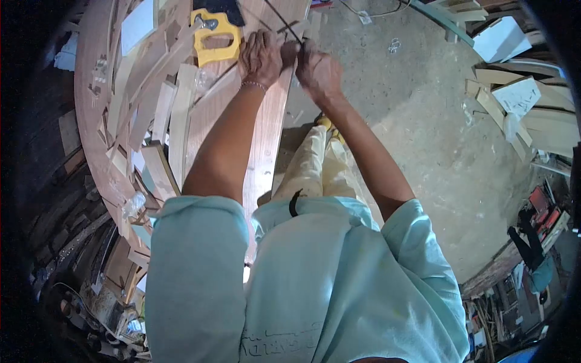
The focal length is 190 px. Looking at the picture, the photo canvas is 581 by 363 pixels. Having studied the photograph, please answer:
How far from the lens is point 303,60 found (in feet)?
0.776

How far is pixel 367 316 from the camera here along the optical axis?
0.137 m

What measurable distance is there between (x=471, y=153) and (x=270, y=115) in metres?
1.560

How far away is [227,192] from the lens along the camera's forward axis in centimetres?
17.9

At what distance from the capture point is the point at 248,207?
1.664ft

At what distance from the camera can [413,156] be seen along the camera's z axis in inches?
44.36

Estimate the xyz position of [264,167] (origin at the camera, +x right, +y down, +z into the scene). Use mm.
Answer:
(-85, -47, 428)

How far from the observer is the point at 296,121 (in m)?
1.105

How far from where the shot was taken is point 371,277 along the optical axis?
183mm

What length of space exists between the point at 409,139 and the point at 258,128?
42.26 inches

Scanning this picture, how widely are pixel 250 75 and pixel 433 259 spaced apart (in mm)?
393

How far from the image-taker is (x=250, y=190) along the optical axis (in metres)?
0.474

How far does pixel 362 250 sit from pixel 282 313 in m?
0.139

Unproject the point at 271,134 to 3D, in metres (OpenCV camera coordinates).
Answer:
(-0.060, -0.111, 0.375)

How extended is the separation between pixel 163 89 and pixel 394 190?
49.4 centimetres

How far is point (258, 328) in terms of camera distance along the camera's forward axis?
0.119m

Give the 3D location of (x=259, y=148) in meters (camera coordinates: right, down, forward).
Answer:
(-0.092, -0.087, 0.398)
